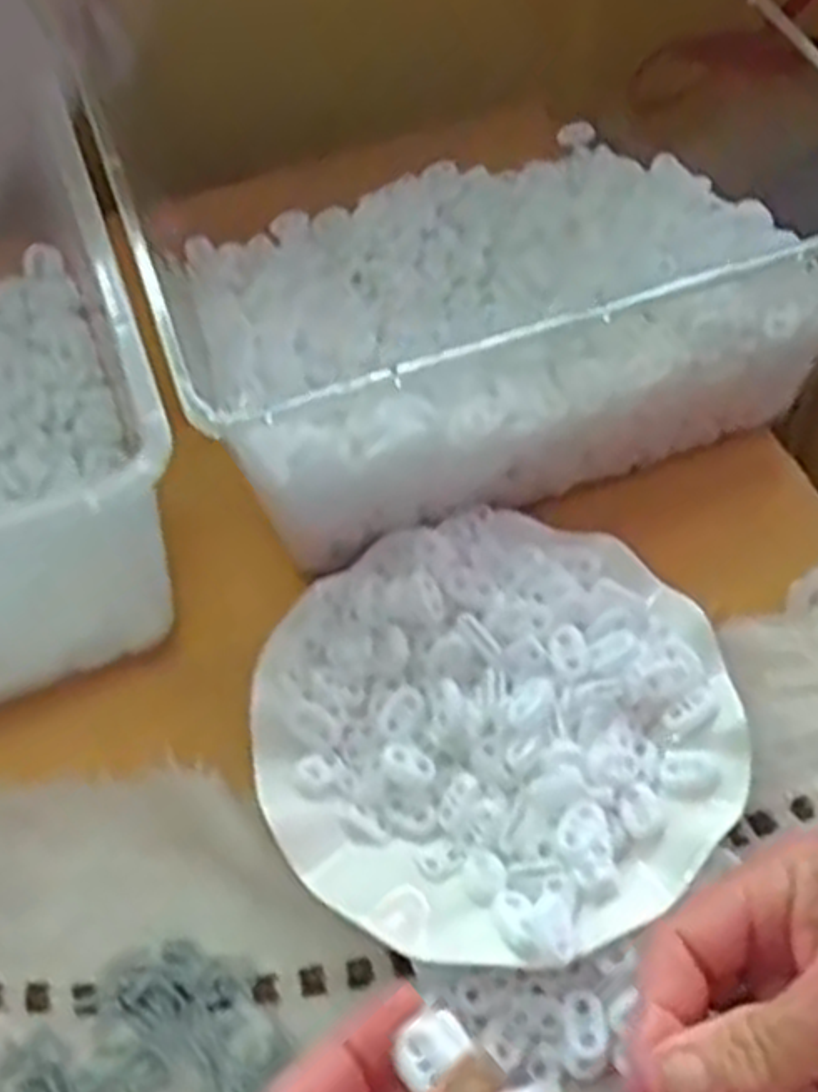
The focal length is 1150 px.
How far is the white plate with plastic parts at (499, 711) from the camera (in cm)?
44.9
